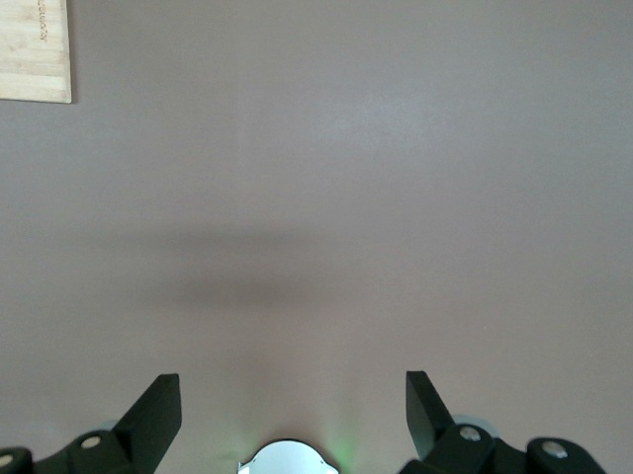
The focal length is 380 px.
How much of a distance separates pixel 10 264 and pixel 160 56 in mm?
437

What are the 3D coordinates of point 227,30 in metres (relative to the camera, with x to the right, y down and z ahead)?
(-0.138, -0.317, 0.578)

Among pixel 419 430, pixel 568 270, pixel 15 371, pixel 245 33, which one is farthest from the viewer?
pixel 15 371

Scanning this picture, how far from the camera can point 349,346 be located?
67.1cm

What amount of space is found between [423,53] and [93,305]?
688 mm

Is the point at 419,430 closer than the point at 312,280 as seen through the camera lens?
Yes

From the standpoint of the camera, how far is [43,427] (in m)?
0.709

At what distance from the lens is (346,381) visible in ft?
2.245

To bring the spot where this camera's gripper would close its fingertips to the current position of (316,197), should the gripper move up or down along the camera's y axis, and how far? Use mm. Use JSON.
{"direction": "up", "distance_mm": 126}

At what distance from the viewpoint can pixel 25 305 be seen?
0.664m

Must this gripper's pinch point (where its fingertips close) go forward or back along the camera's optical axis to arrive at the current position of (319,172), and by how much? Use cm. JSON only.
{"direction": "forward", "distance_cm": 45.2}

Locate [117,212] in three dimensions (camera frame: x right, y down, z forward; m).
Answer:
(-0.335, -0.043, 0.632)

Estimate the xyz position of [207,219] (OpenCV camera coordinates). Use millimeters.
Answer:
(-185, -31, 632)

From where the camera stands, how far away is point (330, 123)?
601 mm

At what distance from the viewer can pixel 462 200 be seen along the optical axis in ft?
2.039

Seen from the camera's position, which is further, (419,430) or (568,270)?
(568,270)

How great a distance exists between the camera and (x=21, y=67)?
59.1 centimetres

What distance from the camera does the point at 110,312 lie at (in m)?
0.665

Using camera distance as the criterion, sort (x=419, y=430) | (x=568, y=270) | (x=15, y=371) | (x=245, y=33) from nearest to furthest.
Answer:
1. (x=419, y=430)
2. (x=245, y=33)
3. (x=568, y=270)
4. (x=15, y=371)

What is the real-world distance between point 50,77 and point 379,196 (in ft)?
1.802

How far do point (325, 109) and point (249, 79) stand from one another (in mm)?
126

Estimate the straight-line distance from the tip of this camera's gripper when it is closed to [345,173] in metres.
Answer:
0.484

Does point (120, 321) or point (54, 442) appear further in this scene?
point (54, 442)

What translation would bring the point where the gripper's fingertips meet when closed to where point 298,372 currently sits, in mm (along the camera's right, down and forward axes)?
(-26, 180, 518)

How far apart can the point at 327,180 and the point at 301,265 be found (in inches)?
5.84

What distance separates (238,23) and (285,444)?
0.719 m

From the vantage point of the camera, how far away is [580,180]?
0.612 m
